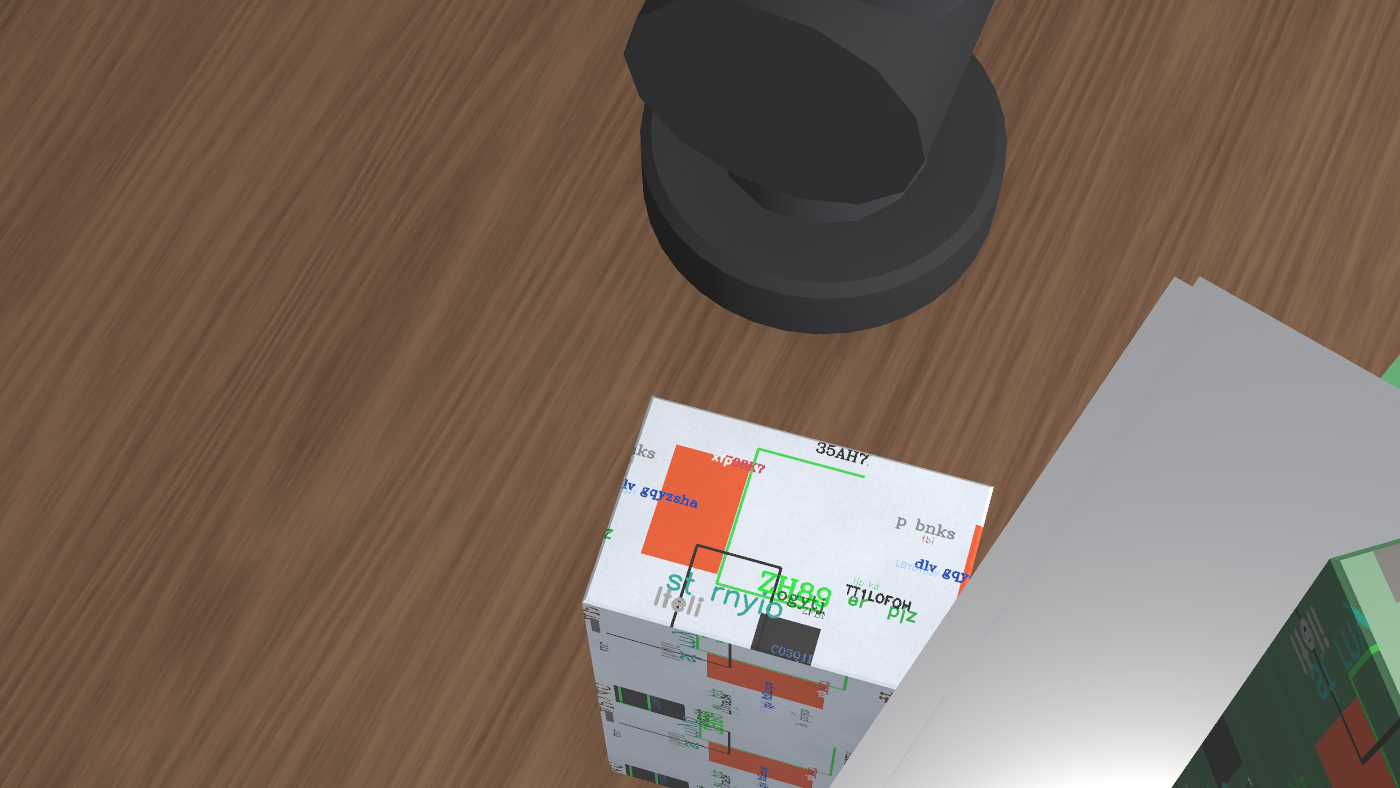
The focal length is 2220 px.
- camera range to the spot at pixel x=380, y=341 (centimeters): 78.9
- camera range to the box located at x=764, y=598 (centimeters): 57.5
- camera range to the spot at pixel x=1226, y=274 (centimeters): 79.7
- camera range to the spot at pixel x=1003, y=196 (centimeters): 81.2
- camera range to the spot at pixel x=298, y=614 (centimeters): 74.5
- camera range to the spot at pixel x=634, y=172 (centimeters): 81.7
- the spot at pixel x=840, y=235 camera distance (centimeters): 76.5
